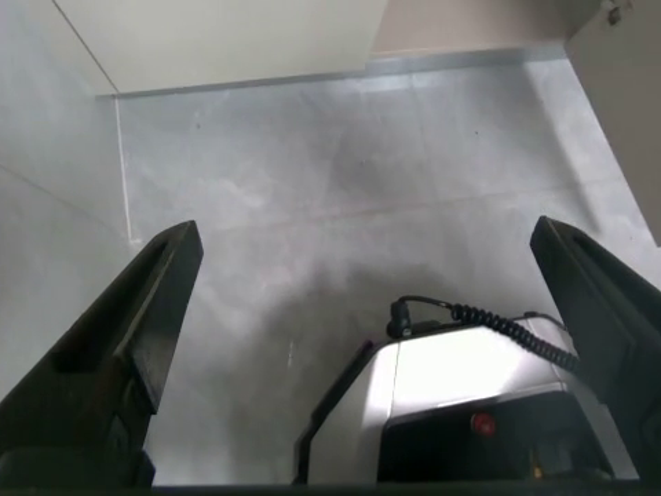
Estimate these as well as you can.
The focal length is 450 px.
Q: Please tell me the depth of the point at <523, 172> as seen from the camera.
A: It's about 35.0 inches away.
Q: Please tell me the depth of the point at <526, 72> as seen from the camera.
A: It's about 36.9 inches away.
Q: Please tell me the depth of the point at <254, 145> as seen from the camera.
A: It's about 32.6 inches away.
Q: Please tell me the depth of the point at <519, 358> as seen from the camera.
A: It's about 22.0 inches away.
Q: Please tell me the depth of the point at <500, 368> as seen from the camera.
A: It's about 21.9 inches away.
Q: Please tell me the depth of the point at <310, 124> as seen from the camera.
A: It's about 33.4 inches away.
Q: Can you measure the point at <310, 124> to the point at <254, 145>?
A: 4.5 inches or so.
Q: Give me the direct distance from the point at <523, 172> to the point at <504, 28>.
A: Best guess: 10.7 inches.
